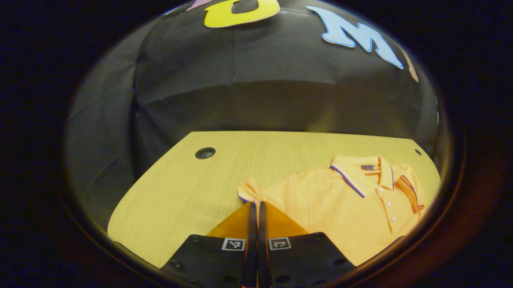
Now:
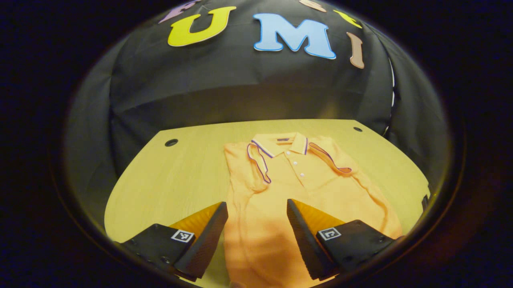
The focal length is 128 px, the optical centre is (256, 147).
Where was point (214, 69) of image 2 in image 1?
[274, 56]
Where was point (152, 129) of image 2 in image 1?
[184, 128]
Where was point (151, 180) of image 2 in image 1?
[167, 218]
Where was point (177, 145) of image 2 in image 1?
[214, 158]
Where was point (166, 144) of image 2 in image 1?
[198, 153]
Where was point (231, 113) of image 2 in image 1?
[294, 119]
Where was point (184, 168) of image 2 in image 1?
[228, 208]
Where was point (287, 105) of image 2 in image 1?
[361, 116]
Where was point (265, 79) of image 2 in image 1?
[341, 78]
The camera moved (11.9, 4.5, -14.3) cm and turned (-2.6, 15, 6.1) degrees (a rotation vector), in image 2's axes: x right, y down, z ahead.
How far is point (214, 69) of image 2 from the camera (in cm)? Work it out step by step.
Same point in image 1: (274, 56)
Lens distortion: too large to triangulate
Depth ≈ 41.7 cm
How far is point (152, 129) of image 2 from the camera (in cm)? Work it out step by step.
Same point in image 1: (184, 128)
Lens distortion: too large to triangulate
Depth ≈ 53.1 cm
